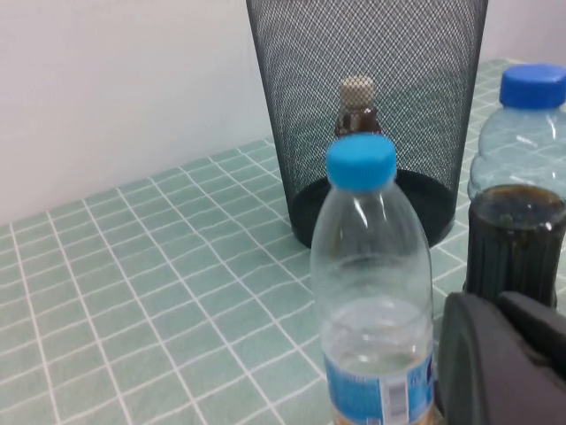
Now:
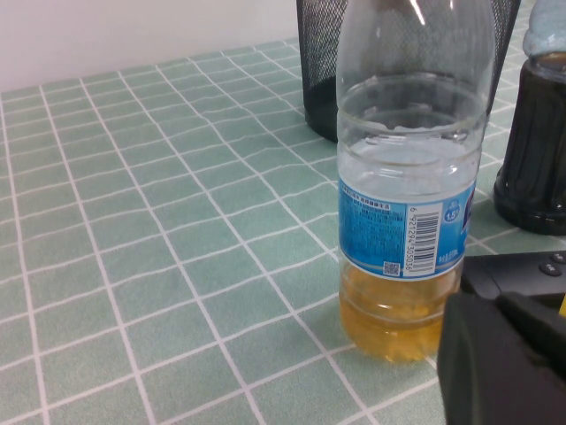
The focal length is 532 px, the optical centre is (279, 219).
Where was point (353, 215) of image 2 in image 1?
[337, 382]
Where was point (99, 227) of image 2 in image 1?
[118, 368]
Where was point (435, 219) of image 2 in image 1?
[403, 387]
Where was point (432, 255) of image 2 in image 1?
[405, 411]
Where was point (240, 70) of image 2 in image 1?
[229, 177]
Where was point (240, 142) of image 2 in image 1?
[235, 261]
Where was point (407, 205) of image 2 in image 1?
[378, 379]
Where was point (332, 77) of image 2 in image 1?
[312, 200]
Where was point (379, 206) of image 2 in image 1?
[357, 378]
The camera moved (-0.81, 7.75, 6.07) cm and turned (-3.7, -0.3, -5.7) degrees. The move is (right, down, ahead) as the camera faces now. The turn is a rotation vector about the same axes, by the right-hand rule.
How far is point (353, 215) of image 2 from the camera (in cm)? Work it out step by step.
Match in image 1: (337, 382)
Lens distortion: small
With the camera's turn undone = (337, 382) rotated by (3.7, 0.3, 5.7) degrees = (324, 350)
Parallax in y = 350 - 215 = 135 px
Pixels from centre = 350 - 219 = 131 px
Depth = (focal length · move down - pixels from centre · move ahead) / parallax = (532 · 7.75 - 131 · 6.07) / 135 = (4123 - 795.17) / 135 = 3327.83 / 135 = 24.7 cm
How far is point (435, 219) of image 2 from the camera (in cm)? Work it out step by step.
Match in image 1: (403, 387)
Lens distortion: small
With the camera's turn undone = (403, 387) rotated by (3.7, 0.3, 5.7) degrees = (388, 361)
Parallax in y = 361 - 219 = 142 px
Pixels from centre = 361 - 219 = 142 px
Depth = (focal length · move down - pixels from centre · move ahead) / parallax = (532 · 7.75 - 142 · 6.07) / 142 = (4123 - 861.94) / 142 = 3261.06 / 142 = 23.0 cm
